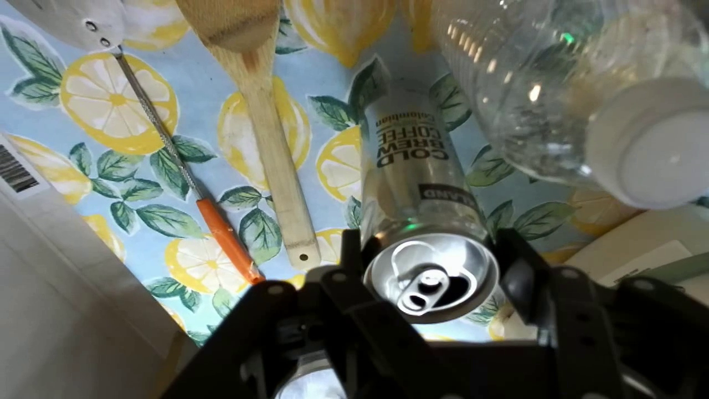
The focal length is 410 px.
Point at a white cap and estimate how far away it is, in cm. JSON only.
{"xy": [648, 128], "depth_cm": 8.5}
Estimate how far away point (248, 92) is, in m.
0.274
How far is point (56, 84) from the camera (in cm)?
28.2
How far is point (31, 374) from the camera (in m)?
1.251
